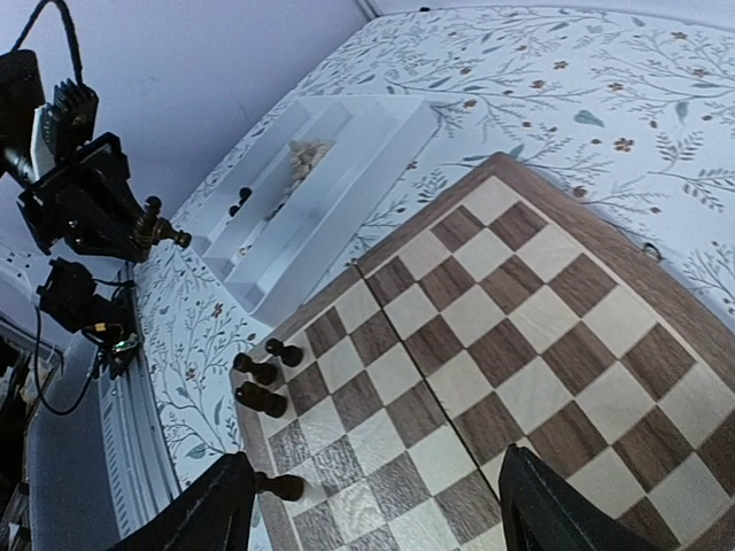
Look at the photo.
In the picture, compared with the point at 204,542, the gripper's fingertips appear higher.
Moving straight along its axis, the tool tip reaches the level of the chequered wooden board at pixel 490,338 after 11.1 cm.
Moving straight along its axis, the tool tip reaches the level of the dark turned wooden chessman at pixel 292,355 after 15.9 cm.
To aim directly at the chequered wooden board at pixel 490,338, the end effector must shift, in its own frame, down.
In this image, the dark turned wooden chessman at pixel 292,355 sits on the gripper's left.
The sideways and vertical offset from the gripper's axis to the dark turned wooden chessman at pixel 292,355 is 5.6 cm to the left and 8.1 cm down.
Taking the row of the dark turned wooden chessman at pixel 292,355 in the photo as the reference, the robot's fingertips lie below it.
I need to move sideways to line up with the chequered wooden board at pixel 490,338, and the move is 6.7 cm to the right.
